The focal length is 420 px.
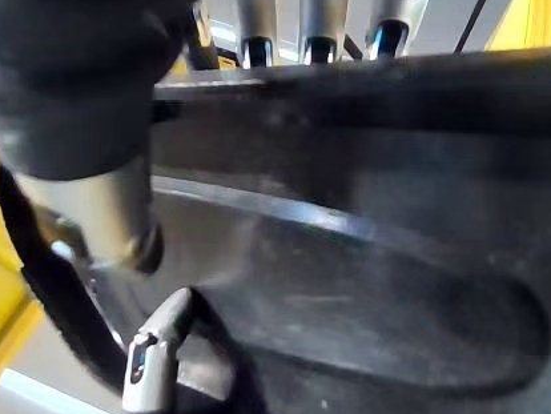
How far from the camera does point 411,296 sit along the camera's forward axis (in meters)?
0.116

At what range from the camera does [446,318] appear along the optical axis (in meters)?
0.113

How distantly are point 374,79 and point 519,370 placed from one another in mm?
81

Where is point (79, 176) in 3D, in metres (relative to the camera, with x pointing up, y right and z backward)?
(0.005, -0.033, -0.071)

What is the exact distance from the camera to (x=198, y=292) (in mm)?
142

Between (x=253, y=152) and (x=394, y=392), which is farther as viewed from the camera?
(x=394, y=392)

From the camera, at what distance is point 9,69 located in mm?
54

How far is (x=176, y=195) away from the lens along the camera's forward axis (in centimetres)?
12.1

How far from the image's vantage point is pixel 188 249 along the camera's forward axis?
0.440ft

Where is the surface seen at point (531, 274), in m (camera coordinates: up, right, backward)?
(-0.015, 0.058, -0.097)

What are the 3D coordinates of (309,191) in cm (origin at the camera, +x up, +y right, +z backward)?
(0.4, 0.9, -11.8)

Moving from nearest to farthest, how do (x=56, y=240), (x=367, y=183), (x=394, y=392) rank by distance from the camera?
(x=56, y=240) → (x=367, y=183) → (x=394, y=392)

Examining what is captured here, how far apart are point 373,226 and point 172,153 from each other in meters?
0.058

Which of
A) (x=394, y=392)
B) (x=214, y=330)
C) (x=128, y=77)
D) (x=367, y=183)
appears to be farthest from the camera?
(x=214, y=330)

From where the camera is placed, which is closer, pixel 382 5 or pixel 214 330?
pixel 382 5

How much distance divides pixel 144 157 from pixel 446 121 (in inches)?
2.53

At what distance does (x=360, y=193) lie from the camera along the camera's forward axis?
0.111 m

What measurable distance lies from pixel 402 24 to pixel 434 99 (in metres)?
0.035

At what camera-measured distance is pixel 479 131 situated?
0.091m

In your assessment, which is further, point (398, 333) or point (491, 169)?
point (398, 333)

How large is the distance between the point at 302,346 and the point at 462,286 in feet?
0.193

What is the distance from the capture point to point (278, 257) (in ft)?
0.434
